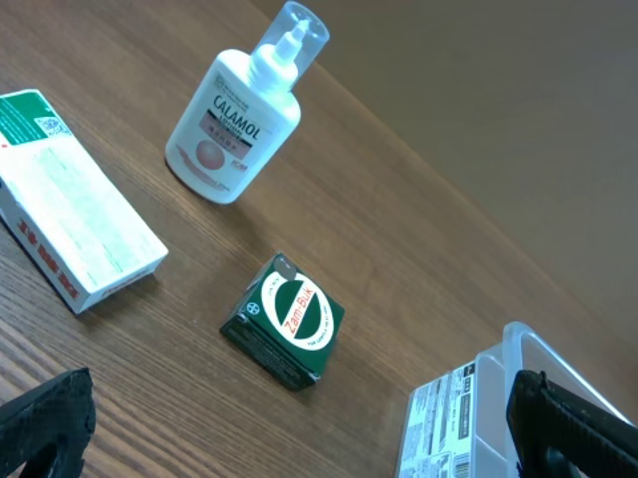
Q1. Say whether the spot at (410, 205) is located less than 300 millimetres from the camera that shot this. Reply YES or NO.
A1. NO

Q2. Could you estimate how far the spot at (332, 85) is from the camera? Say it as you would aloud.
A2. five hundred seventy-one millimetres

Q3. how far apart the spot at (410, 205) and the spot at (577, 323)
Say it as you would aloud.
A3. three hundred forty-three millimetres

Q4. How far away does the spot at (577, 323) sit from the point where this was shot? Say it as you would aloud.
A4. six hundred forty-one millimetres

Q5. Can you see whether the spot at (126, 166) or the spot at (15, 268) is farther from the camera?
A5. the spot at (126, 166)

